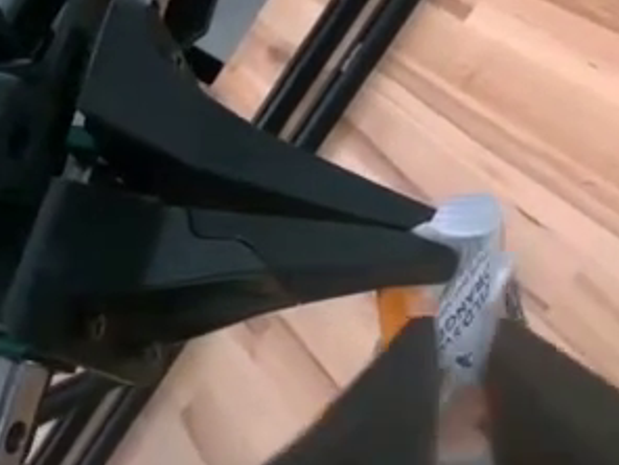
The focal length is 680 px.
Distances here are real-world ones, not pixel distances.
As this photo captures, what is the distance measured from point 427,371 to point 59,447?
69.2 centimetres

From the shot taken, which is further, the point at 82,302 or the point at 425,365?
the point at 82,302

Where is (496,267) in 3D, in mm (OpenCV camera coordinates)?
(34, 6, 119)

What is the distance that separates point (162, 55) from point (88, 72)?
16 millimetres

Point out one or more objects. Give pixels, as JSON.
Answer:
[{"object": "sachet", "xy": [467, 315]}]

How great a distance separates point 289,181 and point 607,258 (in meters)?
0.320

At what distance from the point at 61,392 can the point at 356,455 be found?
1.924 ft

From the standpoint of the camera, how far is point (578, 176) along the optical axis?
42.3cm

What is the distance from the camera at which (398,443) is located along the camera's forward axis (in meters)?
0.064

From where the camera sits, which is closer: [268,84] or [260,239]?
[260,239]

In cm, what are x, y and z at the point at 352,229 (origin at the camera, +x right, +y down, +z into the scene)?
(0.9, -0.1, 13.4)

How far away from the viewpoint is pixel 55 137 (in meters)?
0.146

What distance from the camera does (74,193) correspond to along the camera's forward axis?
0.129 m

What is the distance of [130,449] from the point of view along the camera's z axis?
650 millimetres

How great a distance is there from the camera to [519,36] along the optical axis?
48.2cm

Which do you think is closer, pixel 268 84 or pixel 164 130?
pixel 164 130

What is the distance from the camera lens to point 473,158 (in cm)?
48.2

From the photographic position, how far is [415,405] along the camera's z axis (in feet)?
0.237
